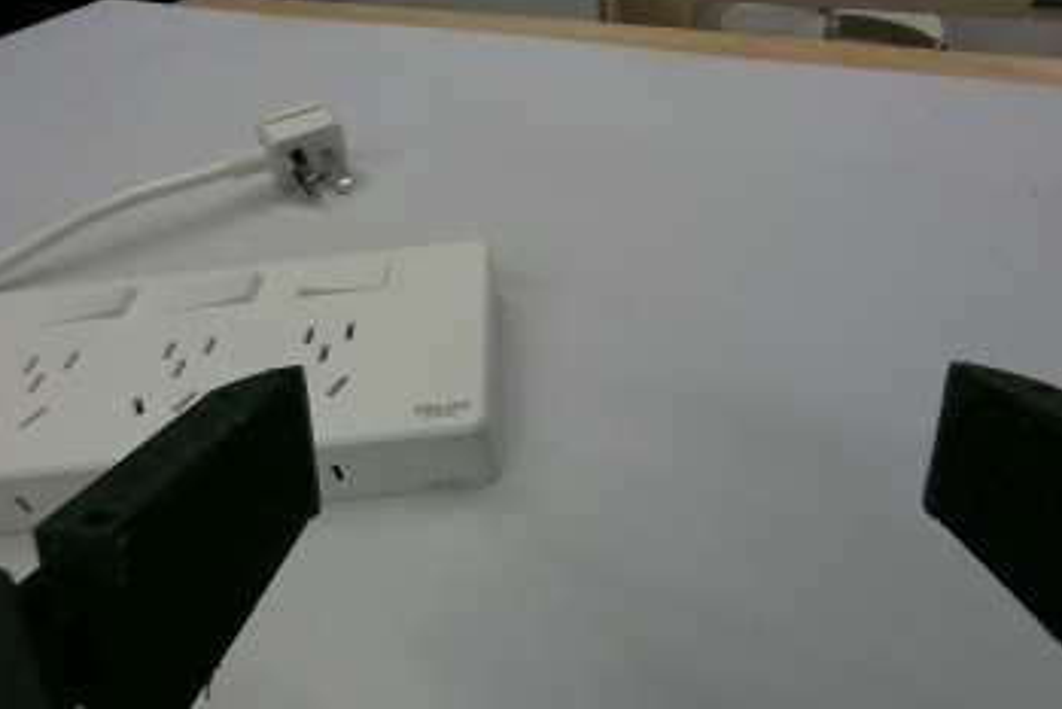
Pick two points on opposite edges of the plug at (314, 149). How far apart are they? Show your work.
Actual size ~ 3.5 cm
Edge pixels: (269, 163), (342, 141)
Size in the image = sqrt((342 - 269)**2 + (163 - 141)**2) = 76 px
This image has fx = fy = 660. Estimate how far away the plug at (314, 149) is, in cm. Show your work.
Depth = focal length * actual size / size in the image = 660 * 3.5 / 76 = 30.4 cm
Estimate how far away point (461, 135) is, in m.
0.347
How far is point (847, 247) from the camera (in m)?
0.251
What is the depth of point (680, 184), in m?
0.294
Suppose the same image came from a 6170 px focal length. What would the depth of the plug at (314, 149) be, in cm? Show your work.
Depth = focal length * actual size / size in the image = 6170 * 3.5 / 76 = 284.1 cm
